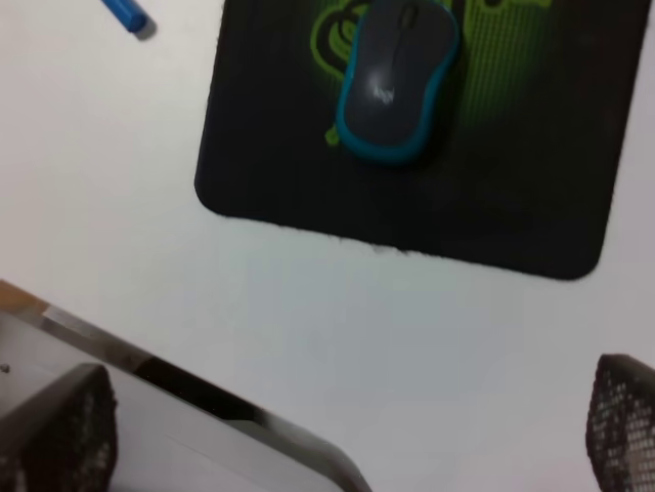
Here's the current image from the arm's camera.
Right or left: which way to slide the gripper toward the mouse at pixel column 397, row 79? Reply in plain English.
Right!

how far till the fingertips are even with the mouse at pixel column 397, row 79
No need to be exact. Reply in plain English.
About 247 millimeters along the axis.

